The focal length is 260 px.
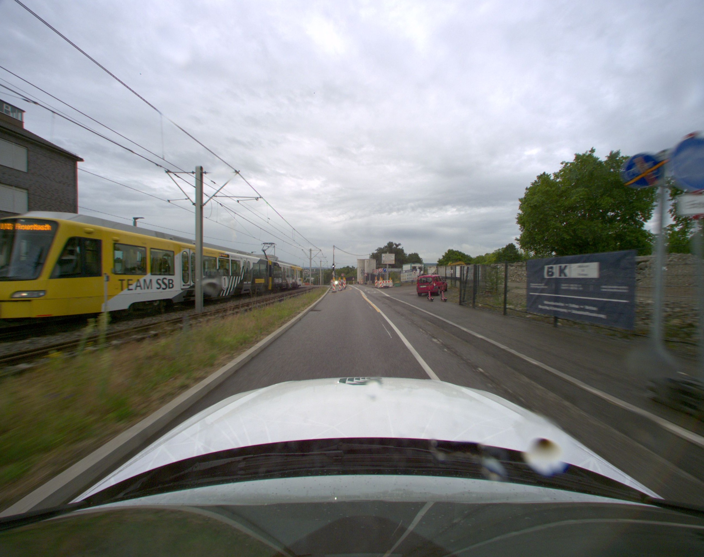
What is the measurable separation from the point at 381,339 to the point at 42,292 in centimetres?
1000

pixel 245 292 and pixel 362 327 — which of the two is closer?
pixel 362 327

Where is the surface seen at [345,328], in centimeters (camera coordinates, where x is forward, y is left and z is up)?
(821, 36, -158)

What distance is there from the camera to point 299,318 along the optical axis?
994 cm

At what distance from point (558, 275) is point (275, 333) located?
323 inches

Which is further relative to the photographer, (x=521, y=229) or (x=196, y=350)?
(x=521, y=229)

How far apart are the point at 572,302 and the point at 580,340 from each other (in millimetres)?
1351

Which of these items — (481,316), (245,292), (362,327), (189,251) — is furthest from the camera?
(245,292)

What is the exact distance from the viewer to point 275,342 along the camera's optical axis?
6573mm

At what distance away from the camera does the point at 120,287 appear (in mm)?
9920

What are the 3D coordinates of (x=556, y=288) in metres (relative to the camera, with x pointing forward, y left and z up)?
(7.74, -5.85, -0.32)

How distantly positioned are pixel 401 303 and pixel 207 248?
12.1 metres

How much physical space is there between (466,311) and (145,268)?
1384 centimetres

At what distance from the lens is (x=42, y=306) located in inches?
304

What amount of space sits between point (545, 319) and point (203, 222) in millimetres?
16149

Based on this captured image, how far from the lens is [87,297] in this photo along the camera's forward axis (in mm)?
8749

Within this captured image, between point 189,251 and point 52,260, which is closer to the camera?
point 52,260

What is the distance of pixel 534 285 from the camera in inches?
343

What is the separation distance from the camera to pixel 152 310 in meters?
12.1

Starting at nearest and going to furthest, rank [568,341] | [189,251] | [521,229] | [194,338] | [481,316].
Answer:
[194,338], [568,341], [481,316], [189,251], [521,229]

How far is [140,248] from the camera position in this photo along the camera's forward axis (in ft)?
43.4

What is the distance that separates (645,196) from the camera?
46610 millimetres

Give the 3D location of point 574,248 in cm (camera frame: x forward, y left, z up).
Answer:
(5159, -4269, 544)
